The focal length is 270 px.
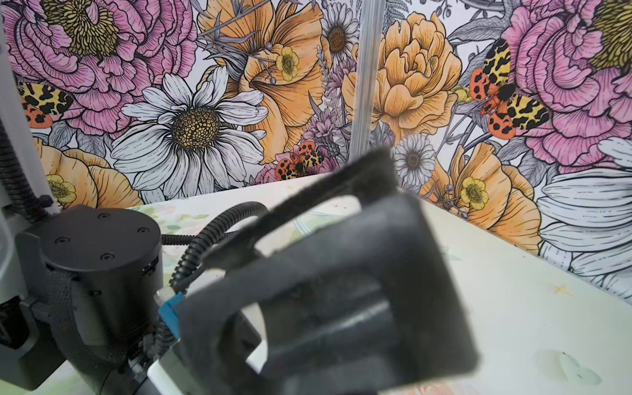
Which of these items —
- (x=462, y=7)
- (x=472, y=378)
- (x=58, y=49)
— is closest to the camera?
(x=472, y=378)

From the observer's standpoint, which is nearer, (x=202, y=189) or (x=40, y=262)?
(x=40, y=262)

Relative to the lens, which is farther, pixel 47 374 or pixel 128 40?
pixel 128 40

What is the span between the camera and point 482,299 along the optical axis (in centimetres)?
34.6

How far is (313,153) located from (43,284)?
0.65 m

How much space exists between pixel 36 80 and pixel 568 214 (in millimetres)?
873

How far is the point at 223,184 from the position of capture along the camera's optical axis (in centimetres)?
65.7

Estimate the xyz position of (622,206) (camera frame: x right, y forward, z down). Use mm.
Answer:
(420, 375, 12)

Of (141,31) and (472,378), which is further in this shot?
(141,31)

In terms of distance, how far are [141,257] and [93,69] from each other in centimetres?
49.7

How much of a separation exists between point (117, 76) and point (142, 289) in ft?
1.64

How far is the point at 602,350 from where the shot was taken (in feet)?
0.94

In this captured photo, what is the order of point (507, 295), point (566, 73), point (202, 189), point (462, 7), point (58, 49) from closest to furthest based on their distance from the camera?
1. point (507, 295)
2. point (566, 73)
3. point (58, 49)
4. point (462, 7)
5. point (202, 189)

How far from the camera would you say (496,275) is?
0.39m

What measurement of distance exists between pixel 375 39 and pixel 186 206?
584 mm

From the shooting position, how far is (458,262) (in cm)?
40.8

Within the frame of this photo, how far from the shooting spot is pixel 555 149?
1.410 feet

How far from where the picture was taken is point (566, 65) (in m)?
0.41

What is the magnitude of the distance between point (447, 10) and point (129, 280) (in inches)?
25.79

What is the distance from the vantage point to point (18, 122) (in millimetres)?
153

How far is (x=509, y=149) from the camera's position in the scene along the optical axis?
0.49 m

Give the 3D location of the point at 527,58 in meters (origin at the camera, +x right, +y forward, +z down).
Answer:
(0.334, 0.447, -0.203)

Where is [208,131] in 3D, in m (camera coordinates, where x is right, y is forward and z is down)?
(-0.239, 0.601, -0.133)
